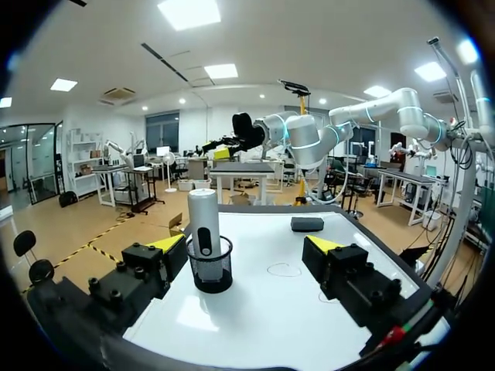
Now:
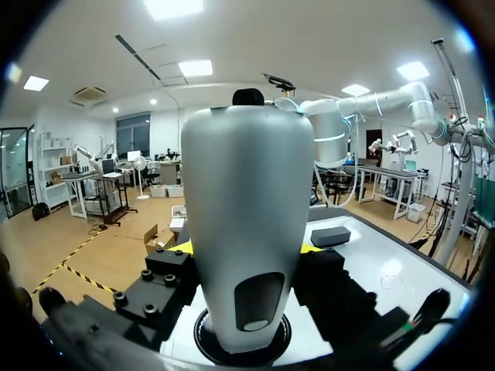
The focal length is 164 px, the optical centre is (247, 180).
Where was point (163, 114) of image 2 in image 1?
[192, 113]
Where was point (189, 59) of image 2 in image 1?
[213, 63]
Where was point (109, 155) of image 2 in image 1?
[139, 150]
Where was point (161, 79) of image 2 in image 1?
[188, 81]
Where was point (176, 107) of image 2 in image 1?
[205, 106]
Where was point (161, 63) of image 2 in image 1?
[187, 67]
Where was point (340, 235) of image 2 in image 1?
[315, 223]
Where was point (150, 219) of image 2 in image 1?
[176, 210]
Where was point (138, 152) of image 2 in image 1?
[168, 148]
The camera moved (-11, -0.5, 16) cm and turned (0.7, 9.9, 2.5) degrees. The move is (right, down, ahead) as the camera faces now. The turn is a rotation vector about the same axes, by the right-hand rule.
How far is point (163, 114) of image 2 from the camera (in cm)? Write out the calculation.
Match in image 1: (192, 113)
Lens distortion: too large to triangulate
Depth ≈ 463.6 cm
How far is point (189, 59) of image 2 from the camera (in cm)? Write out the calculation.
Match in image 1: (213, 63)
Lens distortion: too large to triangulate
Depth ≈ 209.6 cm
